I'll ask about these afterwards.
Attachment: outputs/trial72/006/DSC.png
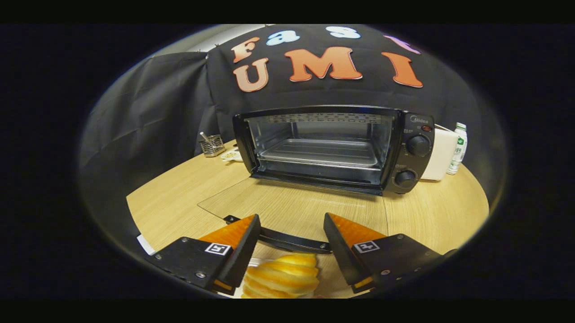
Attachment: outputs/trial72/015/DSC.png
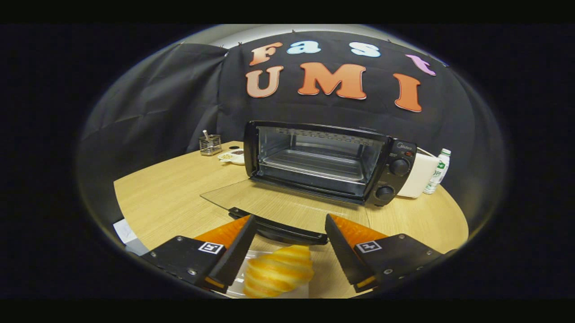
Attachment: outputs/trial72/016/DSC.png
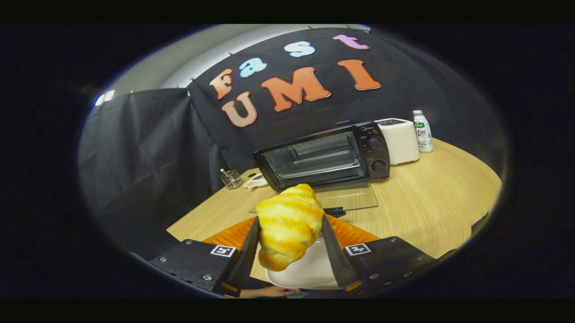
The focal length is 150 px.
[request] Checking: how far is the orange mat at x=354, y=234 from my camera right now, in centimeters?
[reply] 9.5
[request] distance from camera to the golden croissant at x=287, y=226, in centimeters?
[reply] 11.7
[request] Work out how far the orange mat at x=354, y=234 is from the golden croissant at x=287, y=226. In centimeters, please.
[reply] 5.6
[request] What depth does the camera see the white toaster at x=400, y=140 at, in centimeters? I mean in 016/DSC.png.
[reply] 34.4
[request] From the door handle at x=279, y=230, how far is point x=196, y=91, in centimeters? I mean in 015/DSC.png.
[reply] 122.2
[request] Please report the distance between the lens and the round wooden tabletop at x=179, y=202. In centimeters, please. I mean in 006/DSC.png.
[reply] 30.3
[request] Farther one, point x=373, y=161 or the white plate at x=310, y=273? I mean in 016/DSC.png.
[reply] point x=373, y=161
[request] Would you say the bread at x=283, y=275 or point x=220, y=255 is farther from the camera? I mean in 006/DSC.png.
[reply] bread at x=283, y=275
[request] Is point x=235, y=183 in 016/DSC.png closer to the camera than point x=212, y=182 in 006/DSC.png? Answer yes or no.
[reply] No.
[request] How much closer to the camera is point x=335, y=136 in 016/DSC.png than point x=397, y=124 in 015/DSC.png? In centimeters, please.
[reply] 30.3
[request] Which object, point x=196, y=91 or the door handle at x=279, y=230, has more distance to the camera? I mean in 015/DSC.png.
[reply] point x=196, y=91
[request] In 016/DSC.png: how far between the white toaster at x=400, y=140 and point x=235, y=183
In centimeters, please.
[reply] 77.1
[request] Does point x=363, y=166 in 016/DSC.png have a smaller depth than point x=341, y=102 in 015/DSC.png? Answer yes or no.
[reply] Yes.
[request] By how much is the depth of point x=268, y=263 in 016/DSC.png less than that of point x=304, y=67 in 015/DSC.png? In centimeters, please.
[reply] 57.5
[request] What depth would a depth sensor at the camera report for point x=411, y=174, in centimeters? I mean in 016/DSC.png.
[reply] 30.5
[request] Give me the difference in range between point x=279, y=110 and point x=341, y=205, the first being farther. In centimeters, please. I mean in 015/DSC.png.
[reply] 57.8
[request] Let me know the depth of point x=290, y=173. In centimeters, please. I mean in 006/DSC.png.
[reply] 31.5
